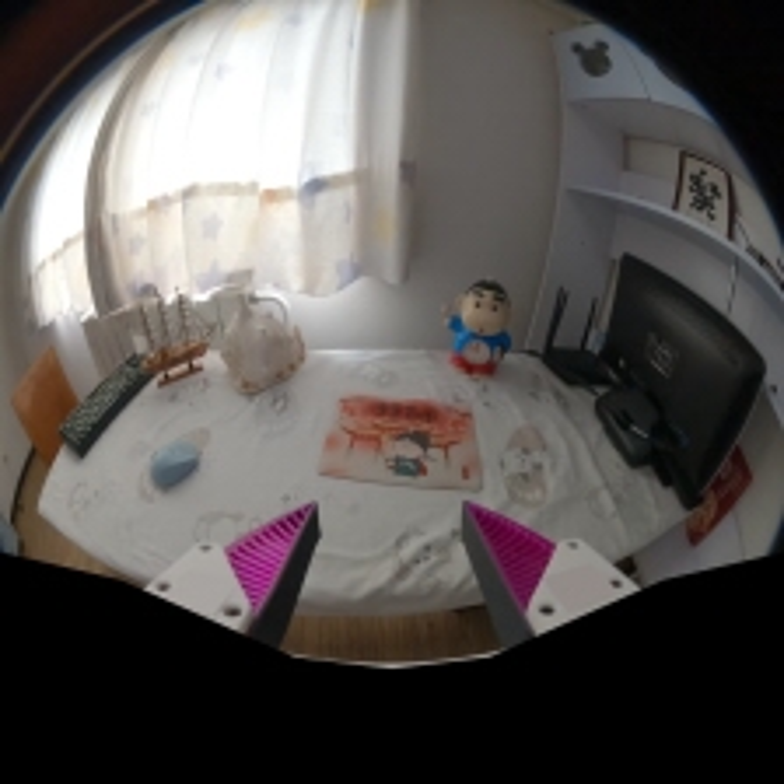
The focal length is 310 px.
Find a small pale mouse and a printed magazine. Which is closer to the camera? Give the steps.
Small pale mouse: pixel (176, 460), depth ≈ 38.7 cm
Printed magazine: pixel (397, 435), depth ≈ 53.7 cm
Depths: 38.7 < 53.7
Closer: small pale mouse
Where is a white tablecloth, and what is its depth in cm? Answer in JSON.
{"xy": [351, 498], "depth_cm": 42.6}
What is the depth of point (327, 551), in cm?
35.5
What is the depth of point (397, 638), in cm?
80.7
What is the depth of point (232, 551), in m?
0.094
